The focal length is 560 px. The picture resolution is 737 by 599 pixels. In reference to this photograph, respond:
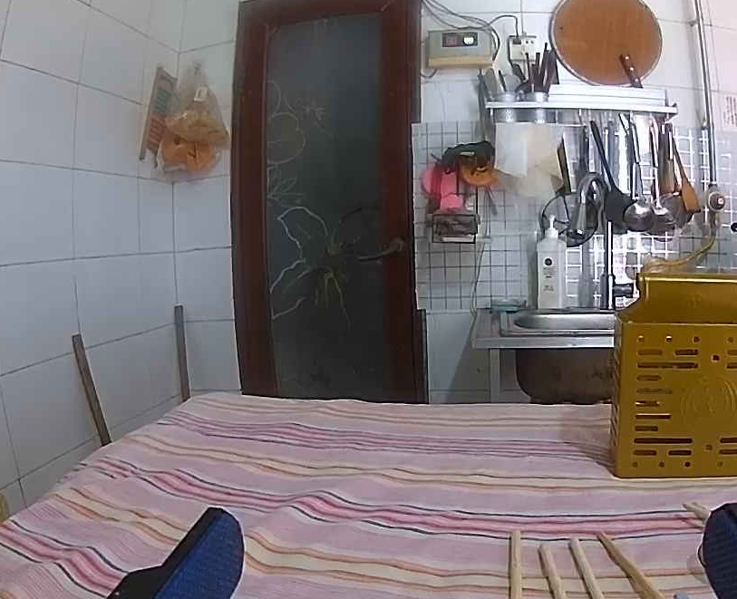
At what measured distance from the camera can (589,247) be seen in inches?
61.48

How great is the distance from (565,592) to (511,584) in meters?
0.03

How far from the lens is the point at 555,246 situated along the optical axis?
5.194 ft

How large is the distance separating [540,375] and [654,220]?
2.185 ft

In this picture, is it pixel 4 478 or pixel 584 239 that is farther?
pixel 584 239

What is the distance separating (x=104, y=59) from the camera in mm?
1482

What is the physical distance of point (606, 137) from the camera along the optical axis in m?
1.53

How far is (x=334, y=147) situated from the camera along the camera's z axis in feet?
5.94

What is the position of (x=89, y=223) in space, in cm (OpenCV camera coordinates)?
(-82.2, -23.4, 148.5)

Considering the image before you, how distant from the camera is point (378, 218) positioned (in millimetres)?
1789

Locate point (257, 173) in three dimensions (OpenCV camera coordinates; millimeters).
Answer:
(-387, -432, 1870)

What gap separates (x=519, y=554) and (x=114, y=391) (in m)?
1.54

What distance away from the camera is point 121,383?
5.275ft

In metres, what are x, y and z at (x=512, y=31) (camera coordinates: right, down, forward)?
(0.427, -0.880, 1.626)

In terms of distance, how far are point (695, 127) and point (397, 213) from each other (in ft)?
3.31

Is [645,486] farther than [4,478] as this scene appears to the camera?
No

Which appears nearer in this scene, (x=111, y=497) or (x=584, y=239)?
(x=111, y=497)

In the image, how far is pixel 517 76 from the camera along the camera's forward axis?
1598 mm

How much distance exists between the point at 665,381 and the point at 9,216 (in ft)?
4.58

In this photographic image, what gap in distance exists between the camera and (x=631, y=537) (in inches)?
11.88

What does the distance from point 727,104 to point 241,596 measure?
190.7cm

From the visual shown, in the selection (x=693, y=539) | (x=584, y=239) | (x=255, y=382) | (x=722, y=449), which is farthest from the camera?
(x=255, y=382)

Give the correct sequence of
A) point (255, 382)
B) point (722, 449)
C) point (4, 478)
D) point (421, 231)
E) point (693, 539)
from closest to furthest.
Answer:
point (693, 539) → point (722, 449) → point (4, 478) → point (421, 231) → point (255, 382)
